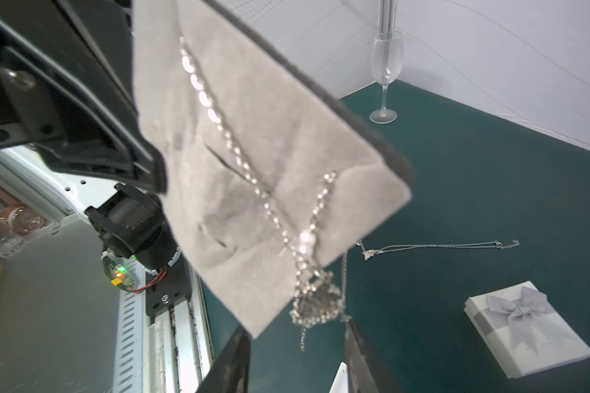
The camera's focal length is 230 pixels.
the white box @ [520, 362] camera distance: 0.231 m
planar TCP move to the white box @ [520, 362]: 0.225 m to the right and 0.148 m down
